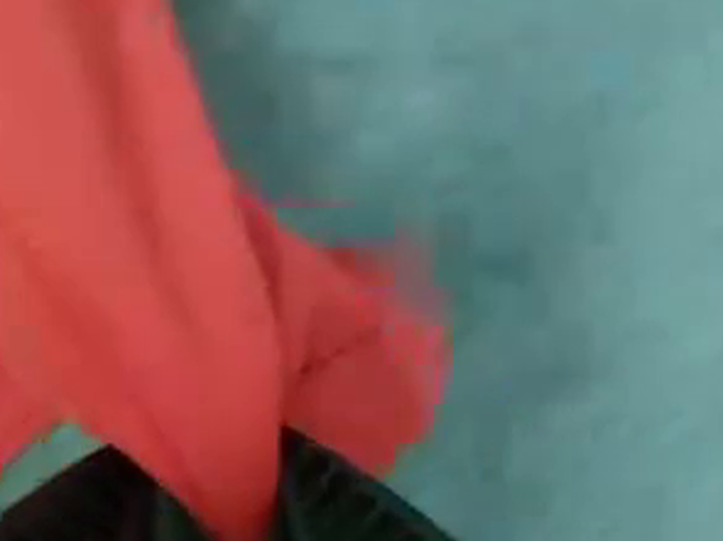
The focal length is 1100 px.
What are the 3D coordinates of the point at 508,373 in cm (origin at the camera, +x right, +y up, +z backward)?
(3.4, -2.4, -25.7)

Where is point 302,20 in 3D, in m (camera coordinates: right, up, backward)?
(-0.012, 0.049, -0.216)

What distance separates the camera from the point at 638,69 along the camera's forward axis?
0.851 ft

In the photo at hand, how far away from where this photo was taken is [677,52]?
0.264 metres

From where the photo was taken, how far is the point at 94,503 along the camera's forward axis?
0.371ft

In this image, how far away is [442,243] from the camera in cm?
24.1

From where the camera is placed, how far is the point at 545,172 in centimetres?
25.1

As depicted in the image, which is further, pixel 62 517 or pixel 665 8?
pixel 665 8

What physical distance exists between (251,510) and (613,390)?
0.536 feet

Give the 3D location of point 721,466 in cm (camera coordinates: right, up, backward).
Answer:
(9.4, -5.1, -29.8)

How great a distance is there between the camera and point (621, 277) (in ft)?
0.880

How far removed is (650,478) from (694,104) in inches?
3.72

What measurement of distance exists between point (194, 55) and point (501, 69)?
0.071 m

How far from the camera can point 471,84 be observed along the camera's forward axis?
0.780 feet

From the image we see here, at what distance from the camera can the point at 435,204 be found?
23.9 centimetres

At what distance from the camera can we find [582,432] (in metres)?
0.272

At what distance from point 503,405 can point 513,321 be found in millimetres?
20

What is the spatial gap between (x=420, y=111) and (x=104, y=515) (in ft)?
0.460

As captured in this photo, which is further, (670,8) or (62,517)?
(670,8)

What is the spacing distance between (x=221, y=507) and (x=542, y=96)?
0.149m
